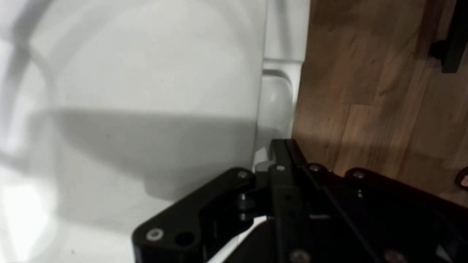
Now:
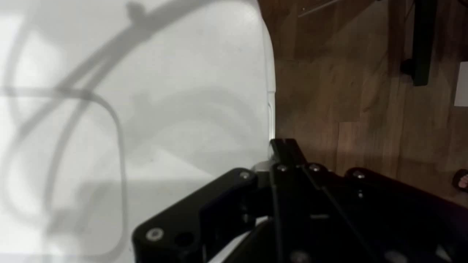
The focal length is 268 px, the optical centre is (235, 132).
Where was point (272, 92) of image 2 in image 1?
[298, 61]
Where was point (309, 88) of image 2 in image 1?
[324, 61]
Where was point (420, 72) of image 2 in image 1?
[451, 57]
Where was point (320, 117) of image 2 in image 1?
[331, 96]
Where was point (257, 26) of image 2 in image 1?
out of view
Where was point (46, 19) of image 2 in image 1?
out of view
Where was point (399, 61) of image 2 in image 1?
[430, 42]
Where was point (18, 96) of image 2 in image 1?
out of view
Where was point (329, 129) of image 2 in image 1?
[339, 111]
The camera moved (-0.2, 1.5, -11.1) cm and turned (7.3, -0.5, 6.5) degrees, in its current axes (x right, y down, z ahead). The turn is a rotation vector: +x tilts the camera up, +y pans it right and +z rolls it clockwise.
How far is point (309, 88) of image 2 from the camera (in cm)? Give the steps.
Same point in image 1: (324, 61)
Lens distortion: small
Without the rotation = (324, 61) rotated by (-7.3, 0.5, -6.5) degrees = (318, 87)
Shift in x = 318 - 309 = 9 px, too small to triangulate
Estimated depth: about 98.3 cm
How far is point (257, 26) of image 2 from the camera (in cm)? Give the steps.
Same point in image 1: out of view, so can't triangulate
Estimated depth: about 25.6 cm
